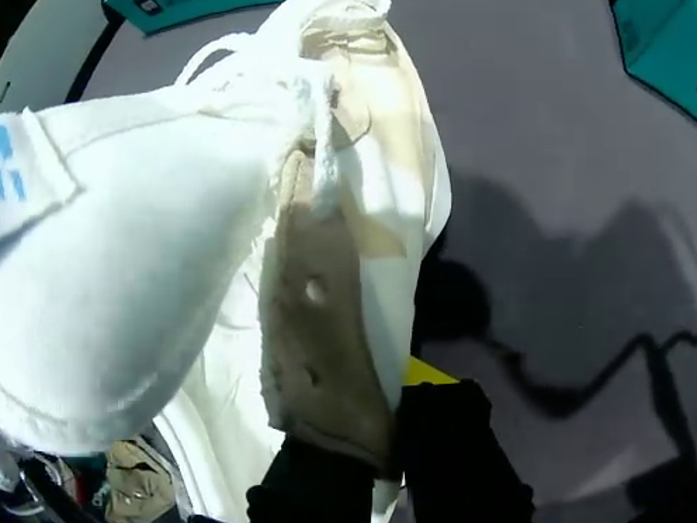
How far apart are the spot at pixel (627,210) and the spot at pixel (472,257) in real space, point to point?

14.7 cm.

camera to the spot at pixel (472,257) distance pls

19.9 cm.

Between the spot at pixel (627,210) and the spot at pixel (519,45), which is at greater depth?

The spot at pixel (519,45).

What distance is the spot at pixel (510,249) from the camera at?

19.1 cm.

